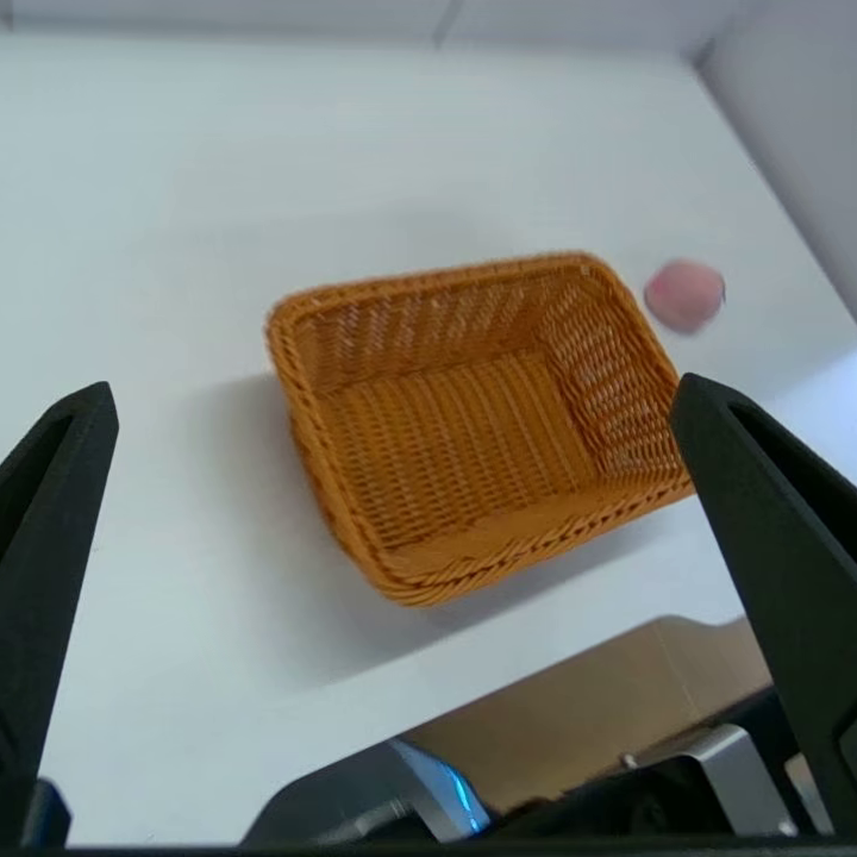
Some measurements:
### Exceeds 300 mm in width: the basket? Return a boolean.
false

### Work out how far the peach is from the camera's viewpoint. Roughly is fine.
approx. 704 mm

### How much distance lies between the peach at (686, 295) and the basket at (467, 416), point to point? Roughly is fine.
approx. 279 mm

